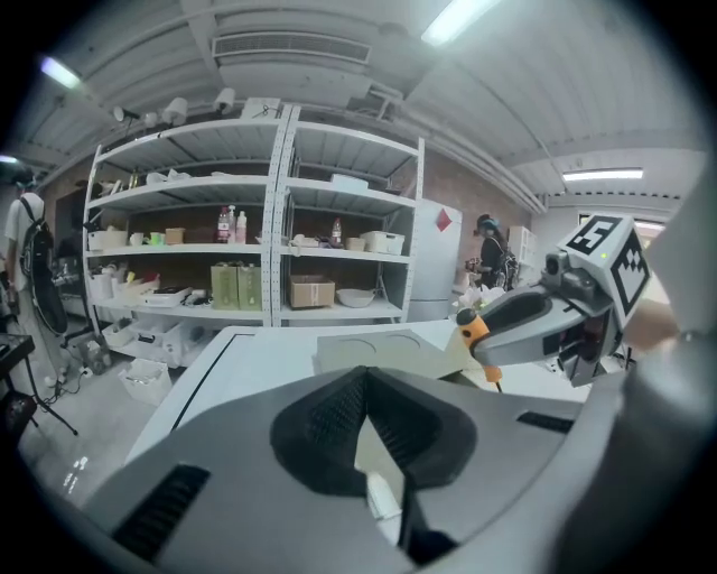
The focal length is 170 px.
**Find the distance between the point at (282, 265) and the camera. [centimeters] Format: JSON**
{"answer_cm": 147.9}

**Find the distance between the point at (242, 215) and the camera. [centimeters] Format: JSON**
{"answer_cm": 90.5}

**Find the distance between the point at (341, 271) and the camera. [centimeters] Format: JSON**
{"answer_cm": 174.3}

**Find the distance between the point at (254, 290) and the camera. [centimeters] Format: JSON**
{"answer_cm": 98.8}

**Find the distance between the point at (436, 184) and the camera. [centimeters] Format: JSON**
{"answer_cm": 189.1}

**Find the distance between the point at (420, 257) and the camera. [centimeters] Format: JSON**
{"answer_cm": 132.7}

